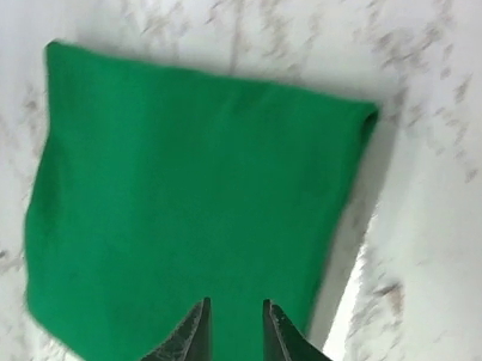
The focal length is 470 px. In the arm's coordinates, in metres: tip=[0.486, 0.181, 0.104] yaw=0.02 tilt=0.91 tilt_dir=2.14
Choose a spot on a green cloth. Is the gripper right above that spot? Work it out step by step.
Green cloth: at (189, 187)
Where the gripper would land: (346, 270)
Gap right in the image ≈ -0.079 m
Gap up in the image ≈ 0.042 m
Image right, in the arm's axes = (cos(yaw), sin(yaw)) = (cos(0.02), sin(0.02)) = (1.000, 0.020)
Image up, in the arm's axes = (-sin(yaw), cos(yaw)) = (-0.020, 1.000)
Move = gap right × image right + gap up × image up = -0.079 × (1.000, 0.020) + 0.042 × (-0.020, 1.000) = (-0.080, 0.040) m
Target = tip + move = (0.486, 0.181) + (-0.080, 0.040) = (0.406, 0.221) m
Length of the move = √((-0.080)² + 0.040²) = 0.089 m
Lined up (within 0.02 m)? 0.089 ≥ 0.02, so no
